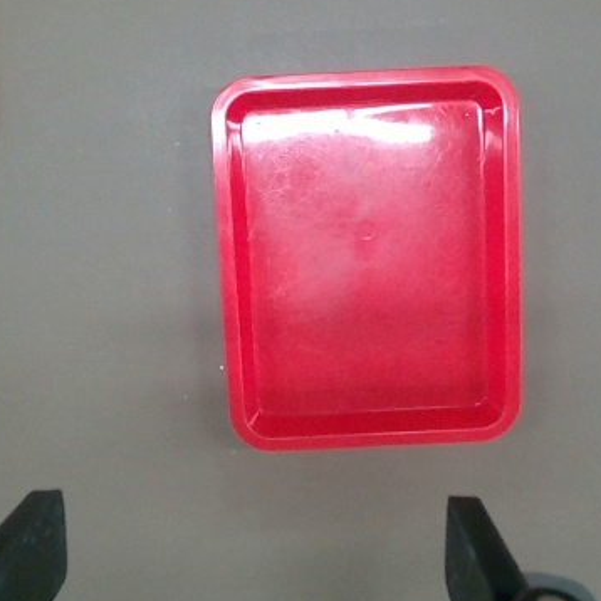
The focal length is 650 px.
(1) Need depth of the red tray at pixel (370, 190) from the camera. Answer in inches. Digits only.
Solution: 23.3
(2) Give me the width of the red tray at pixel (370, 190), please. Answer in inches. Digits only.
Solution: 10.2
